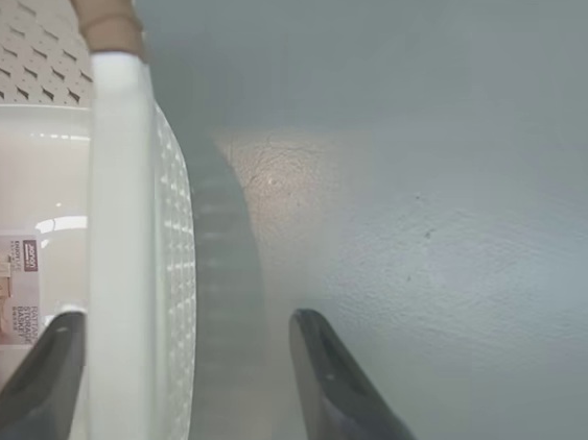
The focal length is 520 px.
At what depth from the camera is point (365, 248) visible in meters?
0.23

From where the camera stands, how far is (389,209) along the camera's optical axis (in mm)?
227

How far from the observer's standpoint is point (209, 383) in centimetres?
22.4

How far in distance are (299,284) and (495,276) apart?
7.8cm

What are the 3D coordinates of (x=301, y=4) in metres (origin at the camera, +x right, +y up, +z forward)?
(0.002, 0.088, 0.237)

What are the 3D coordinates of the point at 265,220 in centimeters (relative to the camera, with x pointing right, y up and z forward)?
(-1.2, 0.0, 23.0)

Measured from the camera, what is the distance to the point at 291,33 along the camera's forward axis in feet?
0.78

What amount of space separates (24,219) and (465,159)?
193mm

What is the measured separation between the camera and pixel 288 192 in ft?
0.76

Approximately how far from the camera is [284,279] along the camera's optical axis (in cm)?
22.7

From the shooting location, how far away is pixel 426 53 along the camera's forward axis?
233 mm

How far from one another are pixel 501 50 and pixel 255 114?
0.322 ft

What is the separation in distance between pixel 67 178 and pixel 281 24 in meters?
0.11

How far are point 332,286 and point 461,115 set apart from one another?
8.4cm

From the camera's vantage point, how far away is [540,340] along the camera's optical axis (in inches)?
8.61

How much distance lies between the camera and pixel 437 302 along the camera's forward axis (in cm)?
22.3

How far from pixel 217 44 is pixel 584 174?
156mm

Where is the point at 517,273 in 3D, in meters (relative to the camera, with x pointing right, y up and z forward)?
(0.088, -0.022, 0.222)
